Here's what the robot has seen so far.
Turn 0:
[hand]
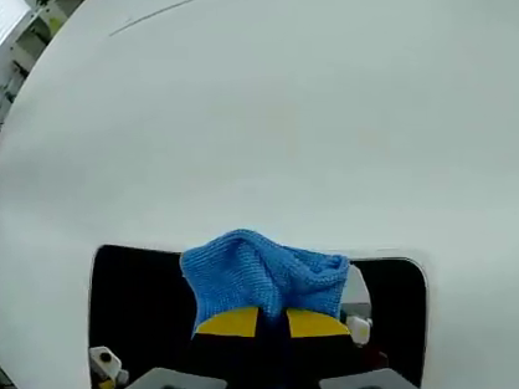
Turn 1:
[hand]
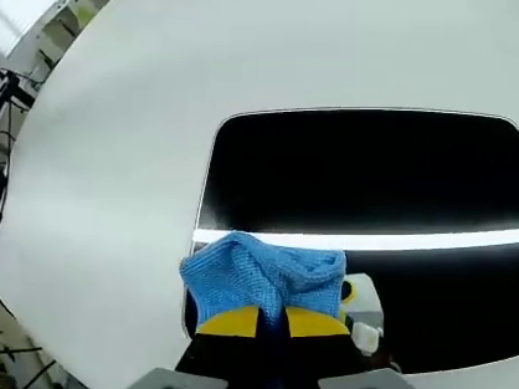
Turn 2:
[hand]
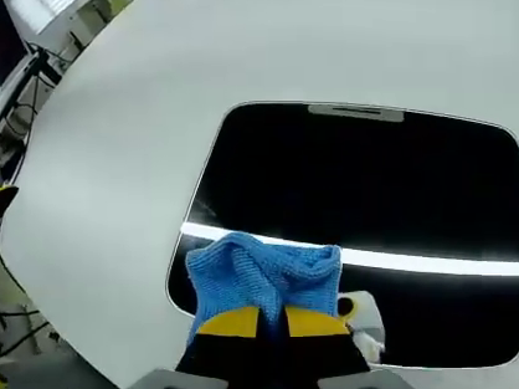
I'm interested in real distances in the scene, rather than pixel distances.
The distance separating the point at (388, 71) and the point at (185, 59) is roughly 22.5 centimetres.
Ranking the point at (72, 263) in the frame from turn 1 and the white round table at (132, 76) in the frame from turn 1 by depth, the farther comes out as the white round table at (132, 76) in the frame from turn 1.
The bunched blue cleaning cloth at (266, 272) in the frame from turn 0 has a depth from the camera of 10.5 centimetres.
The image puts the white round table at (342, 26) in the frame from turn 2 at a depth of 22.2 centimetres.
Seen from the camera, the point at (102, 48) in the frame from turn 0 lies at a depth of 31.0 centimetres.
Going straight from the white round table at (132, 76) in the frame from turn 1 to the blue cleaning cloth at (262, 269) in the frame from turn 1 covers 28.9 centimetres.
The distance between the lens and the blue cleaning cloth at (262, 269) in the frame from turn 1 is 10.6 centimetres.
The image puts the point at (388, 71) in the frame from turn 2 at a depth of 18.0 centimetres.
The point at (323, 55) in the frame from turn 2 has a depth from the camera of 20.8 centimetres.
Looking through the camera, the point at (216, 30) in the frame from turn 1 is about 25.3 centimetres away.
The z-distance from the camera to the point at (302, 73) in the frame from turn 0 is 18.4 centimetres.
